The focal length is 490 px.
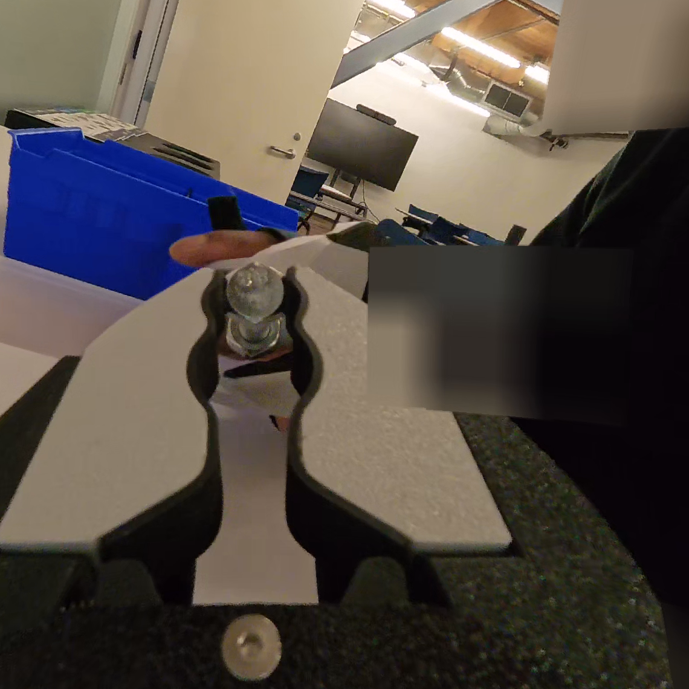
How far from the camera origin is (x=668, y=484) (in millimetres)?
304

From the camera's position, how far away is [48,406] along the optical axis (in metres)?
0.08

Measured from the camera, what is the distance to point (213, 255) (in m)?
0.26

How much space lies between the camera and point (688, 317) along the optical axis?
308 millimetres

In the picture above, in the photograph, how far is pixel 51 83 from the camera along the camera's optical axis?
46.79 inches

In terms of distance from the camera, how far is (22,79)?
0.99 metres

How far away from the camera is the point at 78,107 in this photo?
4.893 feet

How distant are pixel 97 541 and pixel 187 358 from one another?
0.04m

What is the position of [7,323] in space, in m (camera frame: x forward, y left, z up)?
(0.281, 0.221, 0.013)

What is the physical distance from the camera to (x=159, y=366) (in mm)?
89

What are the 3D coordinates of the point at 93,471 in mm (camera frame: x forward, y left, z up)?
(68, 38, -19)

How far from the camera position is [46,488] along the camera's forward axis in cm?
6.4

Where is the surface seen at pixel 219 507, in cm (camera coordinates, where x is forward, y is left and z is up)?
(7.4, 2.0, -2.5)
